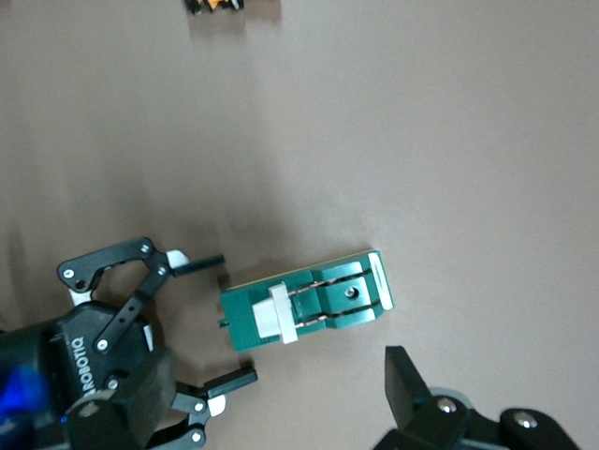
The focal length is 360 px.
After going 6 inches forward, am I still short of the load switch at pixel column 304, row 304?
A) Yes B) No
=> B)
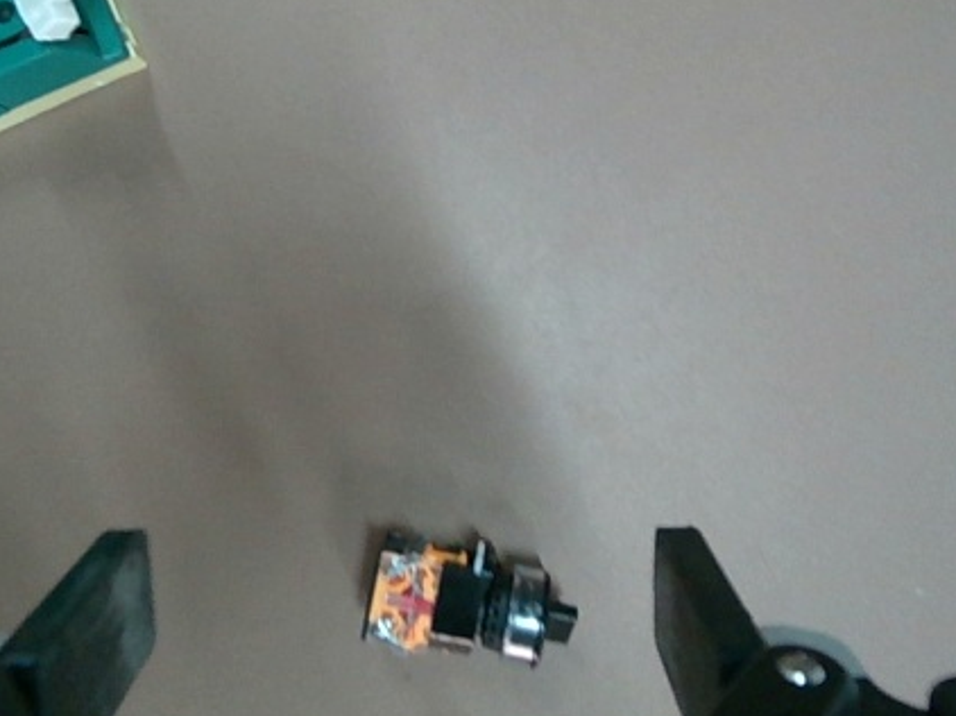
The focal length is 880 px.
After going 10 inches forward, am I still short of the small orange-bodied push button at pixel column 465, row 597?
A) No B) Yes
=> A)
